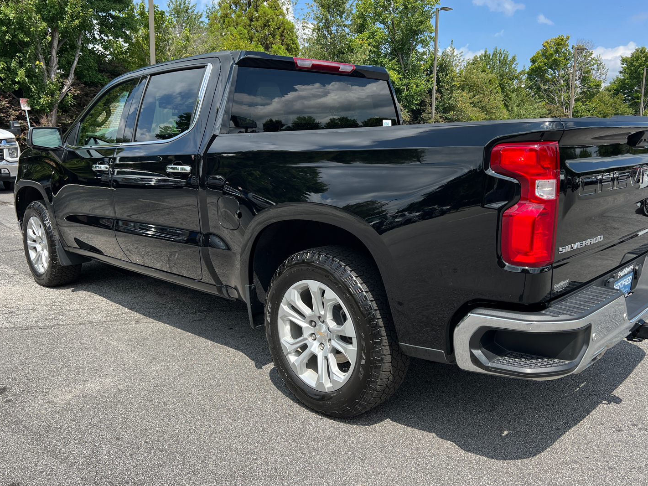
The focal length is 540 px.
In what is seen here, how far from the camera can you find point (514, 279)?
204cm

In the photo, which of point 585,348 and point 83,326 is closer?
point 585,348

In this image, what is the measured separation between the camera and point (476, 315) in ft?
6.96

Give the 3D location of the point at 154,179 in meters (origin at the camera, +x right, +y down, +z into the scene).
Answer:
(-1.10, -0.42, 3.56)

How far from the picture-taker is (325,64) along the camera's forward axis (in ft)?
12.3

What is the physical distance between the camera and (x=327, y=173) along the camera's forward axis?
2.58 meters

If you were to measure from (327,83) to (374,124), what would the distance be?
1.71 ft

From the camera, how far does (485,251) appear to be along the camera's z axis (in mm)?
2075

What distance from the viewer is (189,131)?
3.38 metres

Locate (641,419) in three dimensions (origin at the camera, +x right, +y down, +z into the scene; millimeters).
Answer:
(1598, 889, 2708)

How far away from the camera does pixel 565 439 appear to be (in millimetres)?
2563

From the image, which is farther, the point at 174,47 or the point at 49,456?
the point at 174,47

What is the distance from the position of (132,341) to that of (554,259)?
2982 millimetres

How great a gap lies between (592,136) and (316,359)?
5.72 feet

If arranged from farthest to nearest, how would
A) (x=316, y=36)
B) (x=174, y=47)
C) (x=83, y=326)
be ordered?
(x=316, y=36), (x=174, y=47), (x=83, y=326)

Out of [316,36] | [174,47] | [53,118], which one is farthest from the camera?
[316,36]

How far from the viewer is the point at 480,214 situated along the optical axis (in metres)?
2.06

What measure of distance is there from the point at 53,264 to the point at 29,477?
3.01 metres

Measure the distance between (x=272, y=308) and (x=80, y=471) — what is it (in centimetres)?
114

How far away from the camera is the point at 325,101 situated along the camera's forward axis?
147 inches

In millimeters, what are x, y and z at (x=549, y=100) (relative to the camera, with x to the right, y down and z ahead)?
(22940, -14510, 54362)

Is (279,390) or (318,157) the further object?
(279,390)

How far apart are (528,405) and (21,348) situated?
3.30 metres
